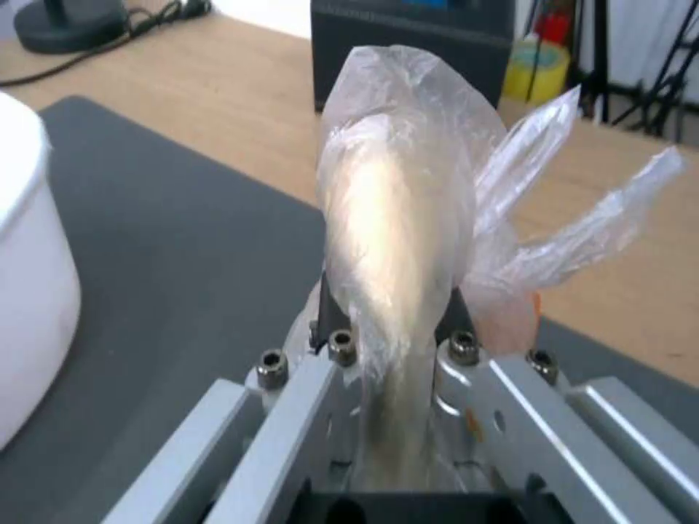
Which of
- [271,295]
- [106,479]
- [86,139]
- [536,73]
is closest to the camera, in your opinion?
[106,479]

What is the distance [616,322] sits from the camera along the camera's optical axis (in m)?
0.25

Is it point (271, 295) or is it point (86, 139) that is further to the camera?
point (86, 139)

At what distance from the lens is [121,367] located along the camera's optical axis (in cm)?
23.0

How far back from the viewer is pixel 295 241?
0.29m

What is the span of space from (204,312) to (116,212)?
0.437 feet

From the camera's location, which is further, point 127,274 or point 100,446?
point 127,274

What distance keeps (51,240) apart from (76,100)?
11.70 inches

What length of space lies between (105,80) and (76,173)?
0.547ft

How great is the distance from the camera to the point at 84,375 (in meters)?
0.23

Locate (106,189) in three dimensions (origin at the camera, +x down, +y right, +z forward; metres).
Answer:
(-0.051, -0.230, 0.330)

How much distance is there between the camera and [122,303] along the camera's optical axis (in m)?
0.26

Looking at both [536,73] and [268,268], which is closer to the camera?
[268,268]

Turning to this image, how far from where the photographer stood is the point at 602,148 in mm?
376

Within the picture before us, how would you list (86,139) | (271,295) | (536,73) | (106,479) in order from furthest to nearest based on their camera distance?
(536,73)
(86,139)
(271,295)
(106,479)

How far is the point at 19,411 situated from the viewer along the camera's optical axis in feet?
0.64

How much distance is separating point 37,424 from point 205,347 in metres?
0.10

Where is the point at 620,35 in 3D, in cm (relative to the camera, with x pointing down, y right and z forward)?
(-100.8, 160.2, 208.8)

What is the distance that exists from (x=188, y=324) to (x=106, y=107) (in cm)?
29.8

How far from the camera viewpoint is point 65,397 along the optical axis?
0.22m

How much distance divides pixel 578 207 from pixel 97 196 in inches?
17.41

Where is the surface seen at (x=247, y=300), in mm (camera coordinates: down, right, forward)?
(22, -76, 262)

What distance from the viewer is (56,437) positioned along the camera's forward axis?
8.00 inches
